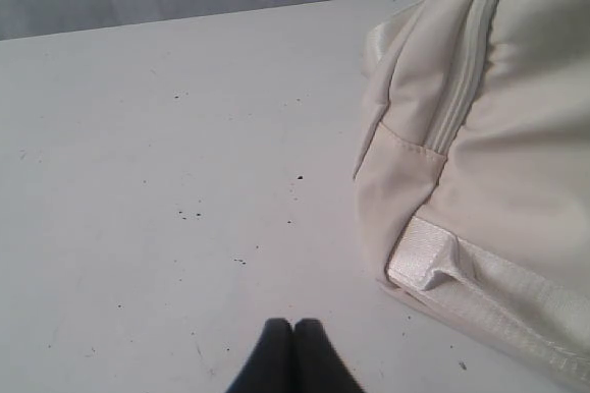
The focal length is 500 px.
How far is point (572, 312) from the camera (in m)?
0.222
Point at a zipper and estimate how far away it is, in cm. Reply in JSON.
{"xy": [465, 75], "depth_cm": 25.0}
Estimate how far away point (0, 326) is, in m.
0.304
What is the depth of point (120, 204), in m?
0.384
